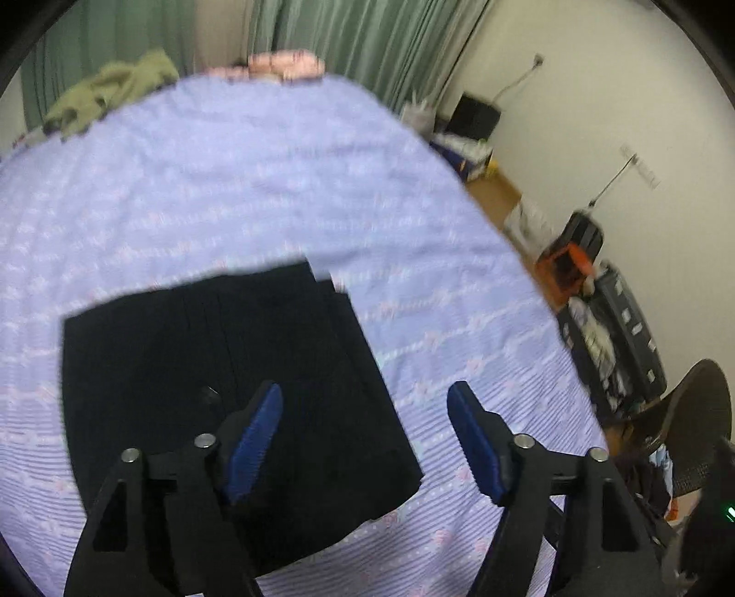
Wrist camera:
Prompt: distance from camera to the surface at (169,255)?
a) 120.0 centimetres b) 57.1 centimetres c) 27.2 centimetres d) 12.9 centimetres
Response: c

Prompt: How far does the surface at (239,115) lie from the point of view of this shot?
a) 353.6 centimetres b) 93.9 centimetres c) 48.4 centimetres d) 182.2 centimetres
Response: c

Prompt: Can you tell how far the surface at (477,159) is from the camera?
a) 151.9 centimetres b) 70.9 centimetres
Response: a

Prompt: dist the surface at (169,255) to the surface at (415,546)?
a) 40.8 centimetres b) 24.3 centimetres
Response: a

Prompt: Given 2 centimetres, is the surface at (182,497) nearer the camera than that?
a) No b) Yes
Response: a

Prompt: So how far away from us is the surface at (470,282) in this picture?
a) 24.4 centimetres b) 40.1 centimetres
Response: b

